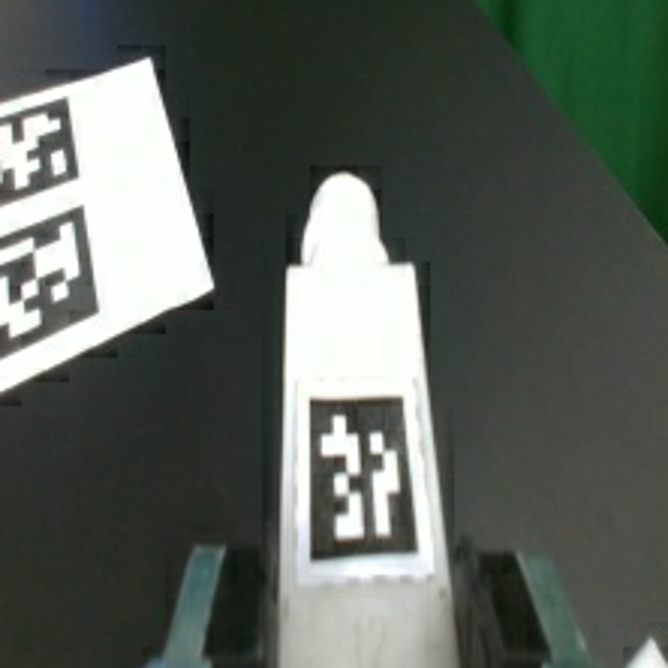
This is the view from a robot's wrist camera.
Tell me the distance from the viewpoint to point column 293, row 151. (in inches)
11.0 in
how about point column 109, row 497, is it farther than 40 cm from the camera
no
